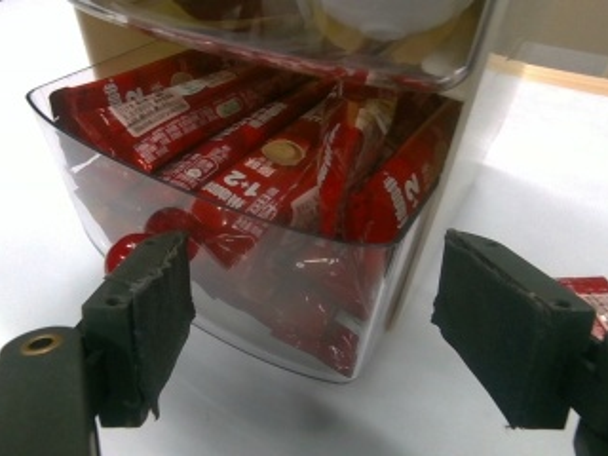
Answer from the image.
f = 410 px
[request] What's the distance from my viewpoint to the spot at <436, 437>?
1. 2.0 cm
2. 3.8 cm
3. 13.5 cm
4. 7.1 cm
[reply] 3. 13.5 cm
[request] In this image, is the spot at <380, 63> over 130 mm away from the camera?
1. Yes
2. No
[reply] 2. No
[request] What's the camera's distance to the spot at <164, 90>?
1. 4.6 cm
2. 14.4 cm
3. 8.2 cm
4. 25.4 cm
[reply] 2. 14.4 cm
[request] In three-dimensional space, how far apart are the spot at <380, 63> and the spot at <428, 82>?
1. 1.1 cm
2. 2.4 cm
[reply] 1. 1.1 cm
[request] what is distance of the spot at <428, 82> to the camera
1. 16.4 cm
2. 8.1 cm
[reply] 2. 8.1 cm
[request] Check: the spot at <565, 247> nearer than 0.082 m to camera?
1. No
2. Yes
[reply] 1. No
